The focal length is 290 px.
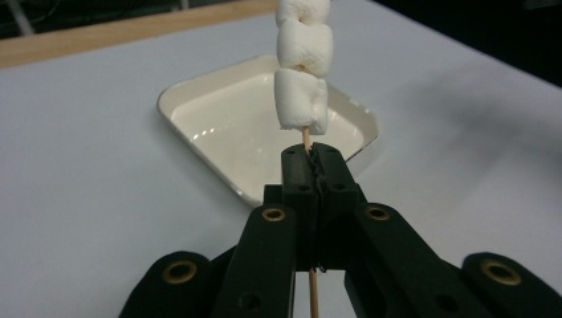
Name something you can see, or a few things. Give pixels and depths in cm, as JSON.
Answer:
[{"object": "tray", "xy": [199, 100], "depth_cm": 26.4}, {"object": "marshmallow skewer", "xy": [302, 65], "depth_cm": 9.9}]

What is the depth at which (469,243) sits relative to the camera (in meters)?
0.208

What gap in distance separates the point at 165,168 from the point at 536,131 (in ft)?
1.293

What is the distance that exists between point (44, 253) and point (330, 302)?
0.164 metres

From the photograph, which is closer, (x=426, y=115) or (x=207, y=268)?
(x=207, y=268)

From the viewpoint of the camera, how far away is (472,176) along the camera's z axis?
10.06 inches

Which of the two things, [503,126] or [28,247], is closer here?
[28,247]

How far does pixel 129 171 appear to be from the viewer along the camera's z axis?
0.204 metres

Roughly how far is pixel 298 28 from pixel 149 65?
24.5 centimetres

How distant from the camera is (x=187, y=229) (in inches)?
7.14

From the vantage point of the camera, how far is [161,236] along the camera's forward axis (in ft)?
0.577

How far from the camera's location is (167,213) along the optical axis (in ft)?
0.613

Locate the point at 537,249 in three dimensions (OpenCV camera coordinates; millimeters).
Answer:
(193, 68, 214)

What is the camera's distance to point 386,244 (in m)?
0.060

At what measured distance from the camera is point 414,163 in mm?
255

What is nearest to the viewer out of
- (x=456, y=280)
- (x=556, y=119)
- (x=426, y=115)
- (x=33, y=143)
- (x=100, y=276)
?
(x=456, y=280)

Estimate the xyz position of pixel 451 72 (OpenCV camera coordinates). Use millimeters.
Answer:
(235, -118, 389)

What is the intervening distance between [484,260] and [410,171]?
0.204 meters
